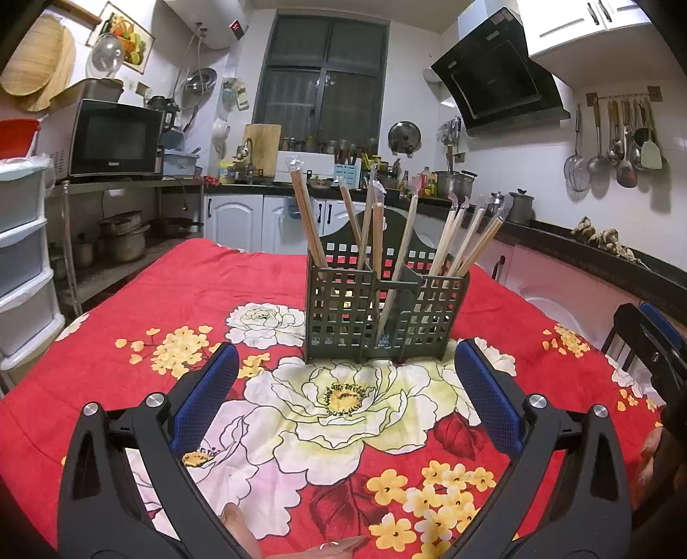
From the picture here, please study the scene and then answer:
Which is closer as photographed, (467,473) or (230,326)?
(467,473)

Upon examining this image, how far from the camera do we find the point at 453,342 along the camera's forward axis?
33.0 cm

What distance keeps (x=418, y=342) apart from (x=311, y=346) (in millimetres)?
126

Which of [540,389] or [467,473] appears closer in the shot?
[467,473]

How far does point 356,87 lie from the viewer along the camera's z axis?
6.694 feet

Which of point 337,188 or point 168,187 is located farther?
point 337,188

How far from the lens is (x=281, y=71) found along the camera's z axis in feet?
6.42

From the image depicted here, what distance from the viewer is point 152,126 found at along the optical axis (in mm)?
699

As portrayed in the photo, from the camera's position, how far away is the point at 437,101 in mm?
2005

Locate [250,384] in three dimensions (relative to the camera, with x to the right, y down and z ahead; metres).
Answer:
(-0.086, 0.102, 0.220)

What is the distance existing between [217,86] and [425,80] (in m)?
1.87

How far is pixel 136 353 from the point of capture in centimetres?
21.8

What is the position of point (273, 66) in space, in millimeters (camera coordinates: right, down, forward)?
(-673, -1994, 1914)

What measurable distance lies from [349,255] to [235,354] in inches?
8.91

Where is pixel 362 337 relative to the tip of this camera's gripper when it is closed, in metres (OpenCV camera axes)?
(0.021, 0.034, 0.148)

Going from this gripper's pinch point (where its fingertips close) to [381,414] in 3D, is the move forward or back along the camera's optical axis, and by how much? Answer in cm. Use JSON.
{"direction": "forward", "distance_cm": 7.4}

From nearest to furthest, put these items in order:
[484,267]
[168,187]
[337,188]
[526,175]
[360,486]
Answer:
[360,486]
[484,267]
[526,175]
[168,187]
[337,188]

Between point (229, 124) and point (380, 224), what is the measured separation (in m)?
2.33

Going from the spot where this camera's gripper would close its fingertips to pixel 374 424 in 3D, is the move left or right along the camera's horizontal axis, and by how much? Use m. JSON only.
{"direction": "right", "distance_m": 0.026}

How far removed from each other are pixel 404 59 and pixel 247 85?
4.889 ft

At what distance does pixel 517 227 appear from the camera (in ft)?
1.78

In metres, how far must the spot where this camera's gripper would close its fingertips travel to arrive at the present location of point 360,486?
0.11

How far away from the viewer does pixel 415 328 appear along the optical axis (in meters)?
0.29

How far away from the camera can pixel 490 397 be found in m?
0.07

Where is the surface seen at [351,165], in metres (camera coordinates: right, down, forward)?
(0.068, -0.926, 2.144)

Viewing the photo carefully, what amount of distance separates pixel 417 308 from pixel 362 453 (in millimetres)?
165

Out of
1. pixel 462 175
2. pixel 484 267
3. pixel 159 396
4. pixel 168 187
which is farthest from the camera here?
pixel 168 187
